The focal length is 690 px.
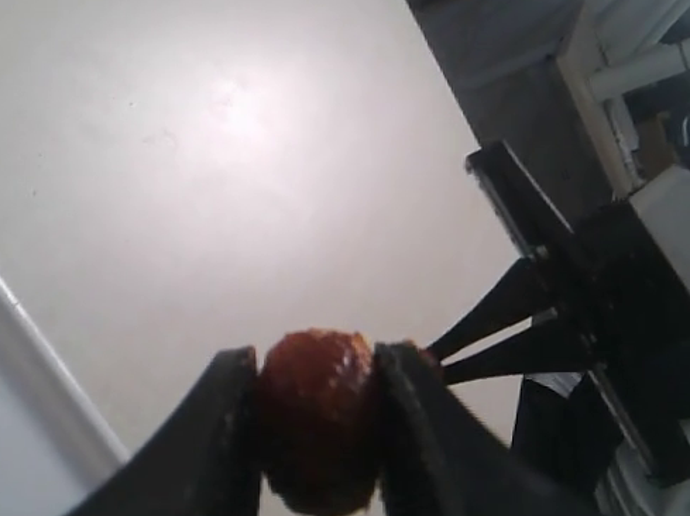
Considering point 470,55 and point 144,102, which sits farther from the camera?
point 470,55

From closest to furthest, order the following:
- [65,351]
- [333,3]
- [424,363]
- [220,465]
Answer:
[220,465] < [424,363] < [65,351] < [333,3]

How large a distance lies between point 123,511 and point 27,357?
0.766 ft

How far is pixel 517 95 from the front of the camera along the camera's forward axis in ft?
5.88

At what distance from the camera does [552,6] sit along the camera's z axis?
6.353 ft

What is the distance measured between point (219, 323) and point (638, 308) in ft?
0.70

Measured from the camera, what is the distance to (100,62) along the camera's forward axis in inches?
14.17

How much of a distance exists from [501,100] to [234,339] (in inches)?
62.42

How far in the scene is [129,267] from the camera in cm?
34.2

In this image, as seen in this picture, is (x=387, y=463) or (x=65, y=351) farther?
(x=65, y=351)

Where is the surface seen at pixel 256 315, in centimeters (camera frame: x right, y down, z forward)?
(-5.3, 3.4, 41.5)

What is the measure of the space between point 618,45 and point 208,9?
1.77 meters

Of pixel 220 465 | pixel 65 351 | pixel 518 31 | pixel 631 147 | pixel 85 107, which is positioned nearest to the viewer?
pixel 220 465

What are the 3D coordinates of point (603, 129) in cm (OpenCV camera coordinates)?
(55.8, -28.1, 153.6)

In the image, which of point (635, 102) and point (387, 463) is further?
point (635, 102)

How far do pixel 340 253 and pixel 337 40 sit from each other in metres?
0.21

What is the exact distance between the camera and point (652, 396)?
0.29 m

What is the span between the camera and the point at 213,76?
0.44 m

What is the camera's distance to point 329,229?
510 mm

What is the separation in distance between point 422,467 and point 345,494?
30mm

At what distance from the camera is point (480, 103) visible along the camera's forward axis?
1881mm

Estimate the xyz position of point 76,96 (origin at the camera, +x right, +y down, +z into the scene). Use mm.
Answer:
(-135, -81, 340)

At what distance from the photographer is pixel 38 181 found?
31.0 centimetres
